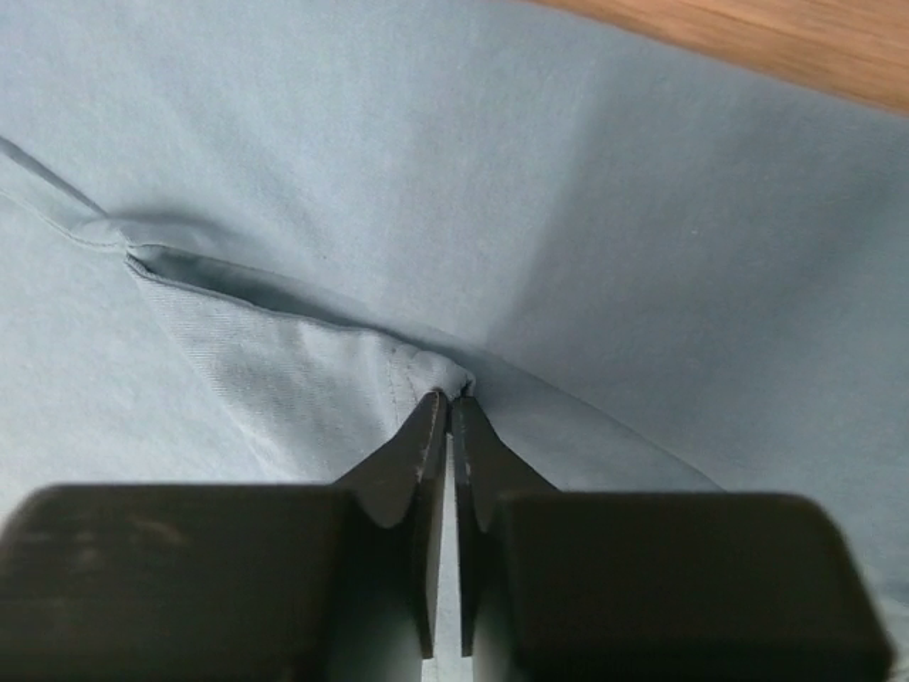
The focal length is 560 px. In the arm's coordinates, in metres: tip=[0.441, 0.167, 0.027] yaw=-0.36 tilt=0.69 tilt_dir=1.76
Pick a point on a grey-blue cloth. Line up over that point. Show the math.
Grey-blue cloth: pixel (289, 216)
Where the gripper would land: (460, 395)
Gap right in the picture ≈ -0.052 m
Gap up in the picture ≈ 0.049 m
Picture right, in the arm's axes = (cos(yaw), sin(yaw)) = (cos(-0.36), sin(-0.36)) = (0.936, -0.352)
Picture up, in the arm's axes = (-sin(yaw), cos(yaw)) = (0.352, 0.936)
Move = gap right × picture right + gap up × picture up = -0.052 × (0.936, -0.352) + 0.049 × (0.352, 0.936) = (-0.031, 0.064) m
New position = tip + move = (0.441, 0.167) + (-0.031, 0.064) = (0.410, 0.231) m
Distance to move = √((-0.031)² + 0.064²) = 0.071 m
Lined up already (within 0.02 m)? 0.071 ≥ 0.02, so no
